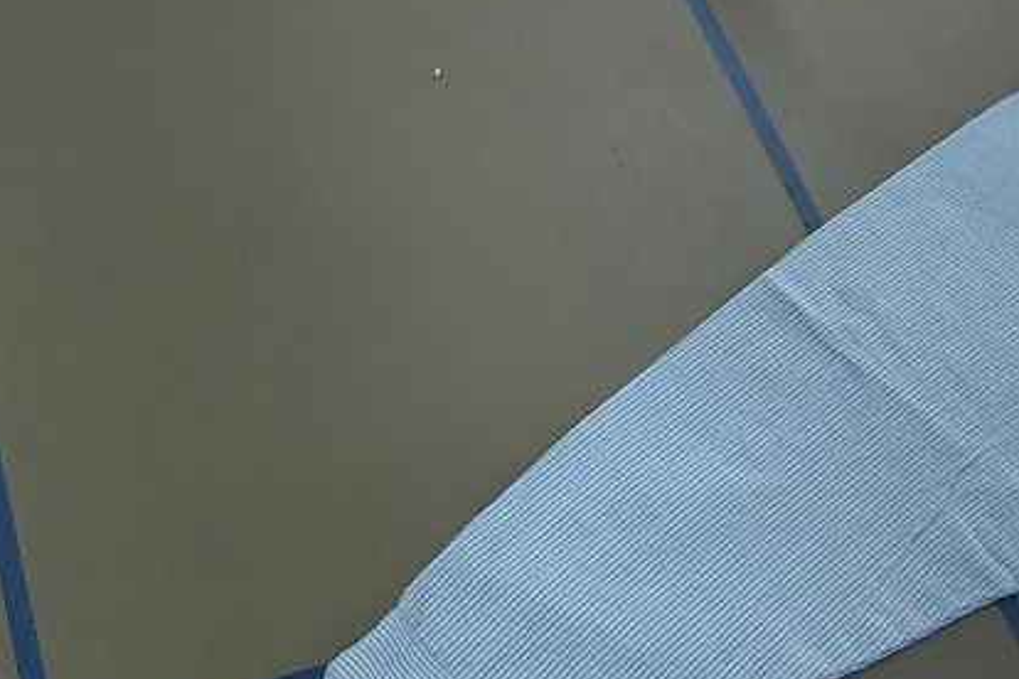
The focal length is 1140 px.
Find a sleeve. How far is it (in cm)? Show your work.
Pixel: (929, 407)
Edge pixels: (727, 303), (947, 621)
Size in the image = √((947 - 727)² + (621 - 303)²) = 387 px
Physical size ≈ 16.9 cm
Depth = focal length · physical size / size in the image = 1140 · 16.9 / 387 = 49.8 cm
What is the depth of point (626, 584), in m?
0.48
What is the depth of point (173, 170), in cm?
54.7
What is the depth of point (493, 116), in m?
0.57
